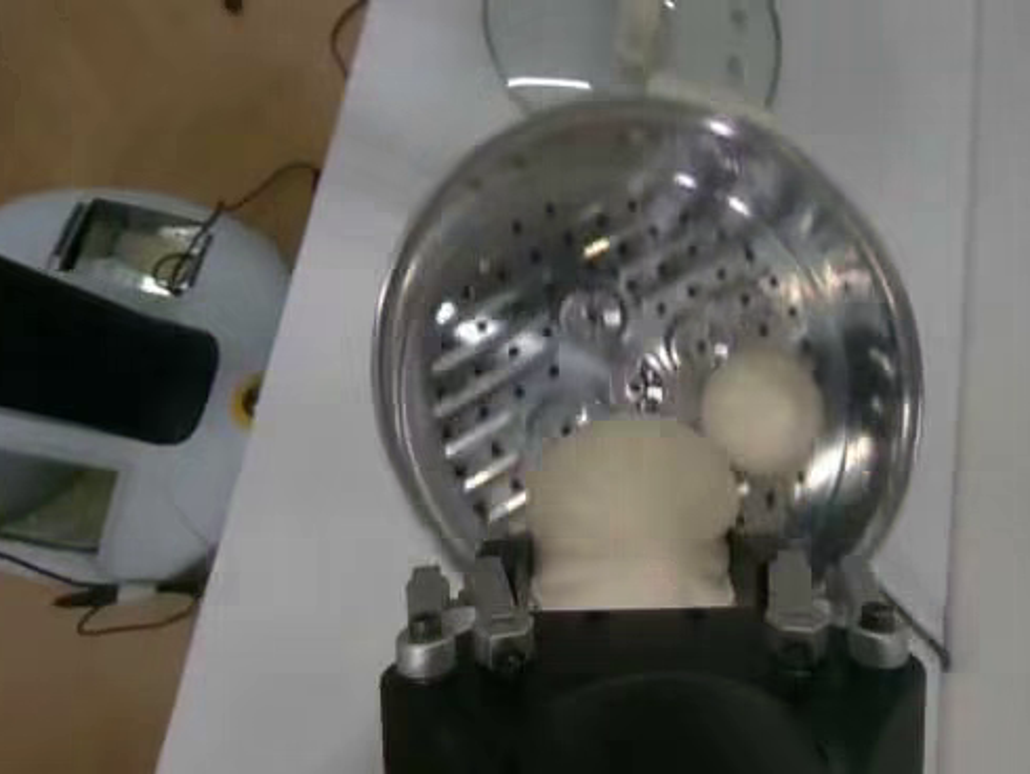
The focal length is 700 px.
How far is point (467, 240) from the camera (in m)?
0.43
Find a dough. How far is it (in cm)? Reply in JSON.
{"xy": [761, 394], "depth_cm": 40.4}
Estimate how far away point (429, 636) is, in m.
0.15
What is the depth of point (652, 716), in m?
0.13
